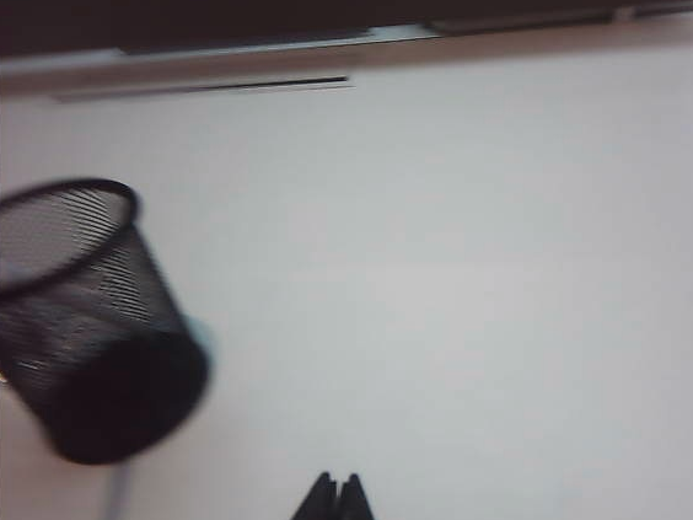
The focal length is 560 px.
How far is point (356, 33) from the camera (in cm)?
73.4
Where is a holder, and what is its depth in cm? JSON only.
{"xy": [98, 323], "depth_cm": 23.2}
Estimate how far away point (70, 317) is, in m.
0.22
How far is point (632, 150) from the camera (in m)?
0.42
